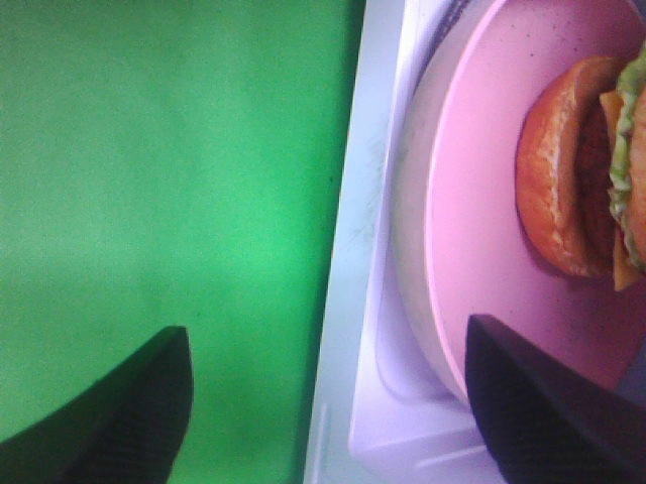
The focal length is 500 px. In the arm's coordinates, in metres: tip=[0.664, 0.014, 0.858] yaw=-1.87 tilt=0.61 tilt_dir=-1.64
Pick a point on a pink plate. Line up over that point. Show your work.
Pink plate: at (467, 261)
Spot straight below the gripper: (168, 247)
Gap right in the image ≈ 0.109 m
Gap up in the image ≈ -0.008 m
Image right, in the arm's axes = (cos(yaw), sin(yaw)) = (cos(-1.87), sin(-1.87)) = (-0.295, -0.956)
Image up, in the arm's axes = (-sin(yaw), cos(yaw)) = (0.956, -0.295)
Move = gap right · image right + gap up · image up = 0.109 · (-0.295, -0.956) + (-0.008) · (0.956, -0.295) = (-0.040, -0.102) m
New position = tip + move = (0.664, 0.014) + (-0.040, -0.102) = (0.624, -0.088) m
Length of the move = √((-0.040)² + (-0.102)²) = 0.110 m
Already lined up (within 0.02 m)? 0.110 ≥ 0.02, so no
